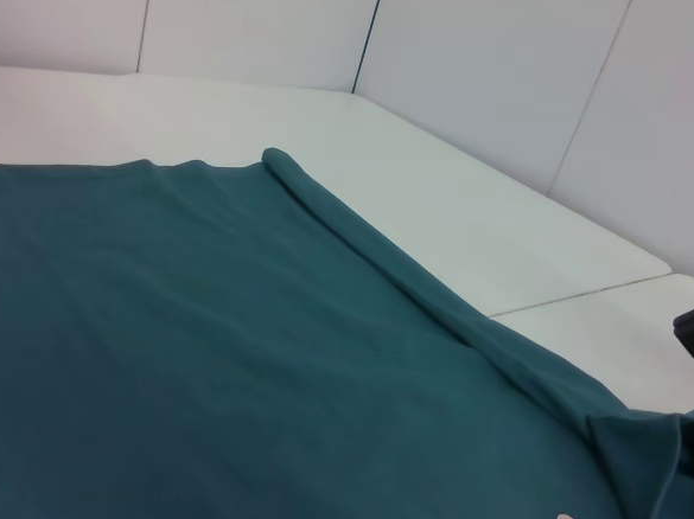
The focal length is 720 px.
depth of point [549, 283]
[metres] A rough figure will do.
approx. 0.68 meters
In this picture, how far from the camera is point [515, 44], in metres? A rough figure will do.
approx. 0.96 meters
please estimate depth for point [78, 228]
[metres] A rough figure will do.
approx. 0.51 meters
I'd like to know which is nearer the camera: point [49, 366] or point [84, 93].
point [49, 366]
